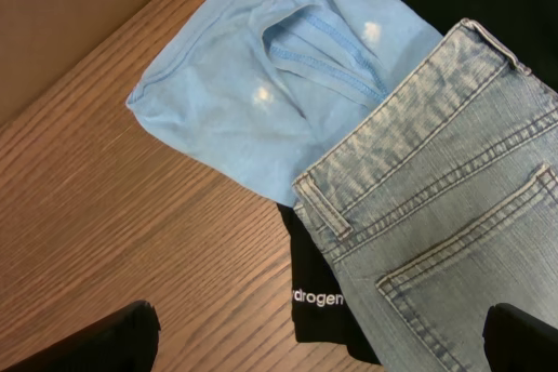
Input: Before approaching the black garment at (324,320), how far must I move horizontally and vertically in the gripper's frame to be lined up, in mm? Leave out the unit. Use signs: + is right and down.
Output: 3, 122
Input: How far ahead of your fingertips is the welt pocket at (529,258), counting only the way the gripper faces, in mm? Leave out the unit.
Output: 111
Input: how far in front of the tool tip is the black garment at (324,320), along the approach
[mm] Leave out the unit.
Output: 125
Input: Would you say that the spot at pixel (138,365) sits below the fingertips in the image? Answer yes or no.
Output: Yes
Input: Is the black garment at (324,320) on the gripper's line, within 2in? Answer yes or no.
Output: No
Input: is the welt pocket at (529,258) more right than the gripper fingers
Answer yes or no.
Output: Yes
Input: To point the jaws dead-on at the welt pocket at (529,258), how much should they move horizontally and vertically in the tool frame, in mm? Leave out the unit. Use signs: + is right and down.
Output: 131, 57
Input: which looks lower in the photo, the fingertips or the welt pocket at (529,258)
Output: The fingertips
